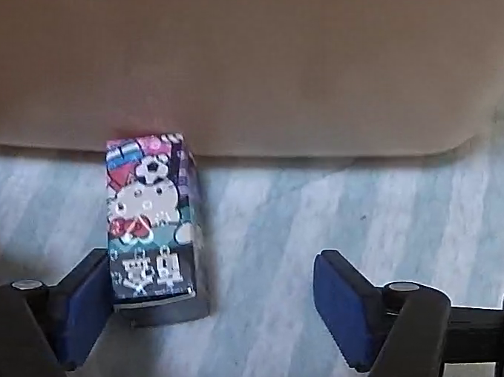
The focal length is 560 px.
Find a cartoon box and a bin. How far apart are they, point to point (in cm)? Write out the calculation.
Cartoon box: pixel (154, 229), depth ~ 14.8 cm
Bin: pixel (150, 28), depth ~ 12.8 cm
Difference across the image ~ 5.0 cm
Depth difference = 14.8 - 12.8 = 2.0 cm
Distance = sqrt(difference across the image**2 + depth difference**2) = sqrt(5.0**2 + 2.0**2) = 5.4 cm
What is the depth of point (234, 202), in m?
0.180
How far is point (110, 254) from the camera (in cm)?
14.5
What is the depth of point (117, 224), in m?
0.150
